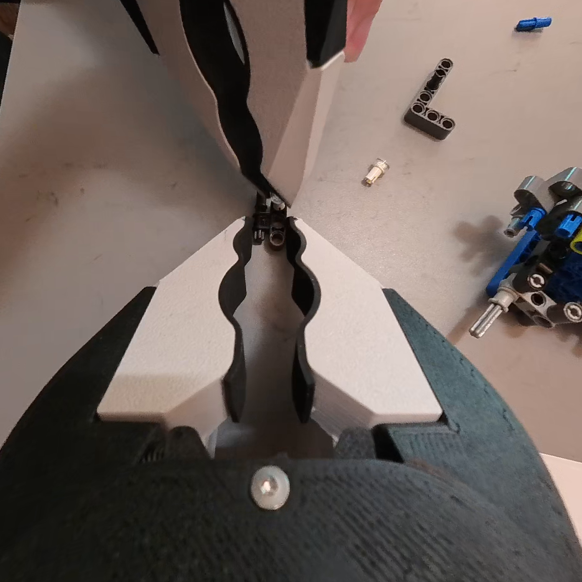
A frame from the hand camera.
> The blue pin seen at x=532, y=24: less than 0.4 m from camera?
yep
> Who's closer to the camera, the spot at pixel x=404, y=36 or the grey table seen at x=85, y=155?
the grey table seen at x=85, y=155
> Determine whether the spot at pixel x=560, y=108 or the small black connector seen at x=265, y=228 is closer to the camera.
the small black connector seen at x=265, y=228
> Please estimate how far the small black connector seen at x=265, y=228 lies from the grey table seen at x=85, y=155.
0.097 m
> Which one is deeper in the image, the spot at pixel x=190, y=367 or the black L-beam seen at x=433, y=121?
the black L-beam seen at x=433, y=121
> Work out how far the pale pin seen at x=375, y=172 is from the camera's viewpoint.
0.155 m
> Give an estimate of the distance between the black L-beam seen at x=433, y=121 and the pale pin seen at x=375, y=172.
0.039 m
